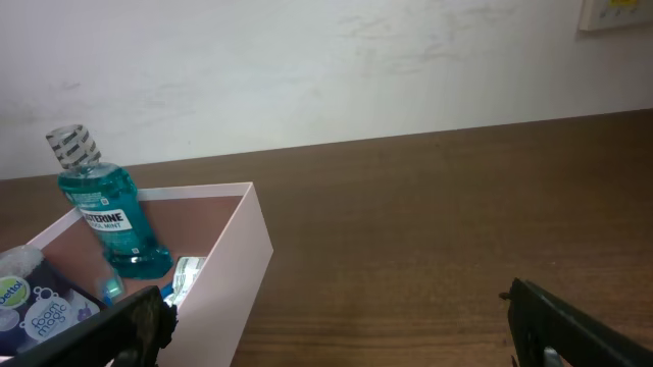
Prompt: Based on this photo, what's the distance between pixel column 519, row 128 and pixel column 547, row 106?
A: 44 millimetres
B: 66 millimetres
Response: B

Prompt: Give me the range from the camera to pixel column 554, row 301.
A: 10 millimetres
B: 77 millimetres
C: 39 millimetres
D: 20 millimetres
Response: B

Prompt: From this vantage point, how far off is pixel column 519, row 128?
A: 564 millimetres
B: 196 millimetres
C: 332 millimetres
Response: A

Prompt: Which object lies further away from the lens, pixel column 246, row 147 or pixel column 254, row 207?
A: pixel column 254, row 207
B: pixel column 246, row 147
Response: B

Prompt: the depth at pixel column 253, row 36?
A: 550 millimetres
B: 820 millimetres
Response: A

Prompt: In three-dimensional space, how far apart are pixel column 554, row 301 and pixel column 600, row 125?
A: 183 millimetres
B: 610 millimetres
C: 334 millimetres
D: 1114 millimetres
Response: B

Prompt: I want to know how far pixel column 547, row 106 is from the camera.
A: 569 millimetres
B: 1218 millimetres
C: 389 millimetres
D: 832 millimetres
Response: A

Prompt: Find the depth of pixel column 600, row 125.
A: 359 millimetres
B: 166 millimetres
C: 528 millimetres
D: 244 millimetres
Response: C

